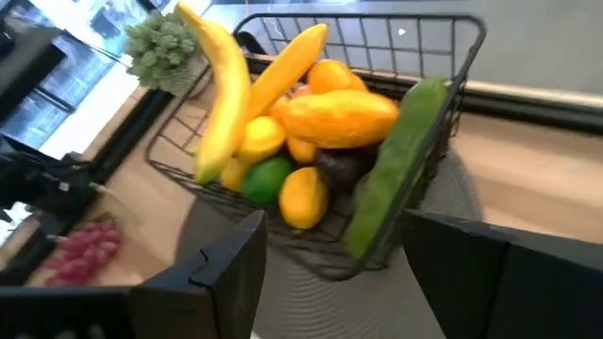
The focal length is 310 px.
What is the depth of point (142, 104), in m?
0.633
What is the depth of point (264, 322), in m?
0.316
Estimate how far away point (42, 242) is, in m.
0.529
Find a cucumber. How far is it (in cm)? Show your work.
Position in the image: (421, 103)
Opposite edges: (351, 255), (435, 79)
Span in the image = √((435 − 351)² + (255 − 79)²) = 195 px
Real span ≈ 15.9 cm
Depth = focal length × real span ÷ span in the image = 310 × 15.9 ÷ 195 = 25.3 cm
